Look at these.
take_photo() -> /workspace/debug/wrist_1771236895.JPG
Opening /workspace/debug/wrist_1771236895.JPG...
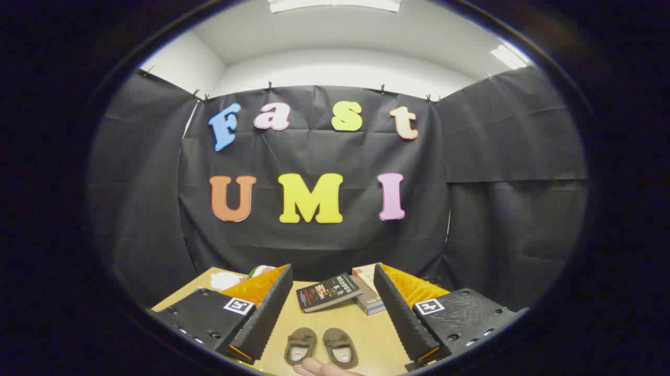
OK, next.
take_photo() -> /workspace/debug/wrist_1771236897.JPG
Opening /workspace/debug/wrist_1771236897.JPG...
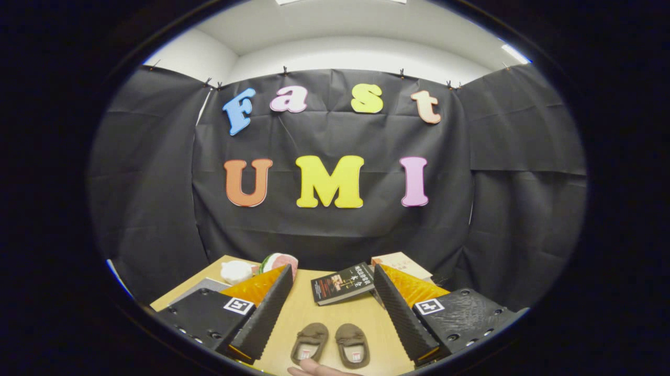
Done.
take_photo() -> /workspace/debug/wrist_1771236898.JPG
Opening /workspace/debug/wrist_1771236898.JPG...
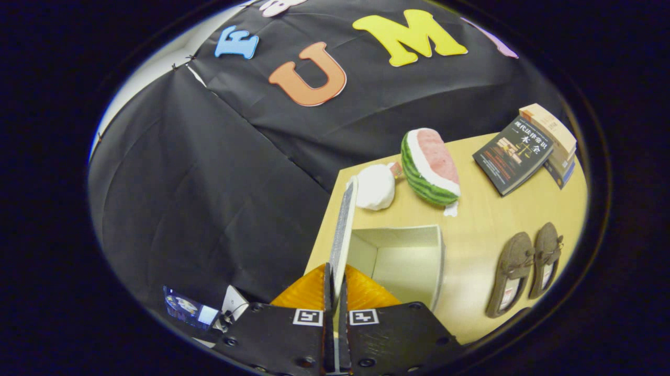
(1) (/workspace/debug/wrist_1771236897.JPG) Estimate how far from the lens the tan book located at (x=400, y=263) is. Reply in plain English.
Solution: Roughly 0.602 m.
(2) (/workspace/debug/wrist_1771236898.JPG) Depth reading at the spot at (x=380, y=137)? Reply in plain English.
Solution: It's about 0.724 m away.
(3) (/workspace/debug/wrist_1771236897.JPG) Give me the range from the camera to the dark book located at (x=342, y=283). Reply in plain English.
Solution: The dark book located at (x=342, y=283) sits about 0.564 m away.
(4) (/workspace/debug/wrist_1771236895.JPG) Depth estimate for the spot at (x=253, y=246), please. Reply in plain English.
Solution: Roughly 0.864 m.
